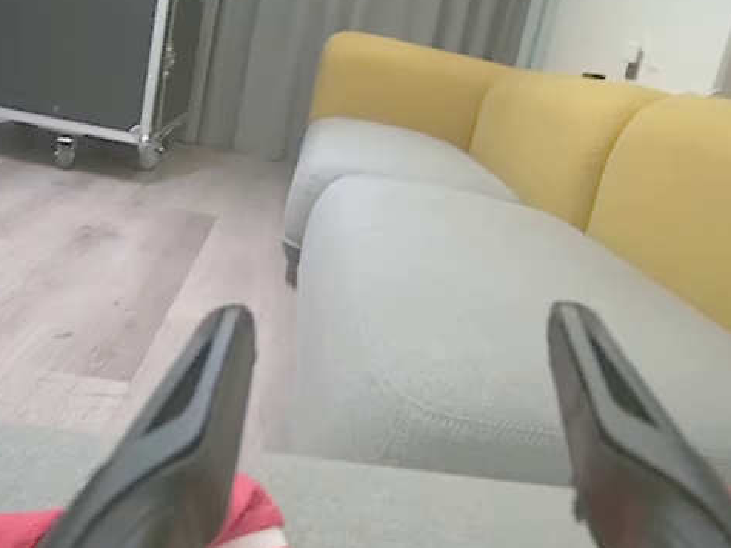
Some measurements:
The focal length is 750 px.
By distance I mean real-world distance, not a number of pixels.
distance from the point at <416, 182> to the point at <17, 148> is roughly 169 cm
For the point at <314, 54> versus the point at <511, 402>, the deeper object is the point at <314, 54>.
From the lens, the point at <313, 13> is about 346 cm away.
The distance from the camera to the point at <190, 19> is 293 cm.
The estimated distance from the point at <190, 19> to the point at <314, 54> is 72 cm.
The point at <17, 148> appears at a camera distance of 264 cm.
